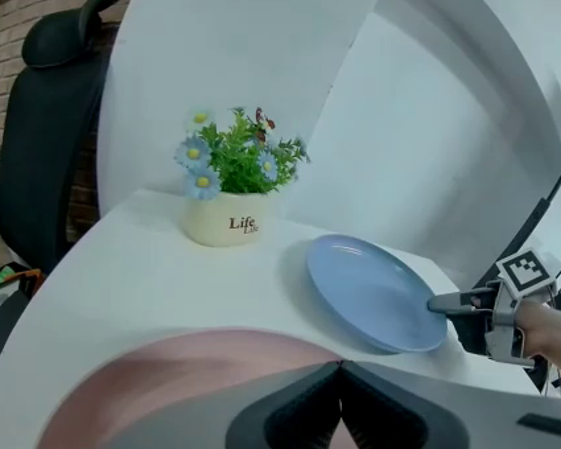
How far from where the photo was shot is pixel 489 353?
137 mm

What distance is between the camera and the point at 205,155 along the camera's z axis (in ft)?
0.692

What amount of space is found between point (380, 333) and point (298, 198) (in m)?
0.454

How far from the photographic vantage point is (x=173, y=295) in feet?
0.653

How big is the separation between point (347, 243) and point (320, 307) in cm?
16.7

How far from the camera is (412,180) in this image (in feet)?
1.908

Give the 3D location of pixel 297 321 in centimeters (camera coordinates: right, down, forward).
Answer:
(1.6, 10.8, 20.7)

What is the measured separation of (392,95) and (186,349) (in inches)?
26.54

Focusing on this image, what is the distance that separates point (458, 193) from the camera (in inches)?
23.59

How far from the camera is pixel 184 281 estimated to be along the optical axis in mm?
219

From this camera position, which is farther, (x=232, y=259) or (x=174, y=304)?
(x=232, y=259)

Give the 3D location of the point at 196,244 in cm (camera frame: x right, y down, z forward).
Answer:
(-11.7, 2.5, 28.0)

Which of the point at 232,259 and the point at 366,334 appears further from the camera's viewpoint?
the point at 232,259

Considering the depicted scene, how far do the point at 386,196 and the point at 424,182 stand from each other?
0.157m

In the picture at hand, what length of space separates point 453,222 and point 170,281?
967 mm

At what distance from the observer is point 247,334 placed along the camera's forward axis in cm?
14.0

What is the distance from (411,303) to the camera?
0.279m

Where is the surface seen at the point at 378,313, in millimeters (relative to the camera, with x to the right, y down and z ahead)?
(137, 127, 243)

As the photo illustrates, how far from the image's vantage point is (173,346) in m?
0.123

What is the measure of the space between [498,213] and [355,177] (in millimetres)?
833

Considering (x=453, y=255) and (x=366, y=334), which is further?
(x=453, y=255)

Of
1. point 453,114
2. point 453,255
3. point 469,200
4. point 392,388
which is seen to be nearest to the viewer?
point 392,388

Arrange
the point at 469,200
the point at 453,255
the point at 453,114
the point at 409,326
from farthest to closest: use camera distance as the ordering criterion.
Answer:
the point at 453,255 > the point at 469,200 > the point at 453,114 > the point at 409,326
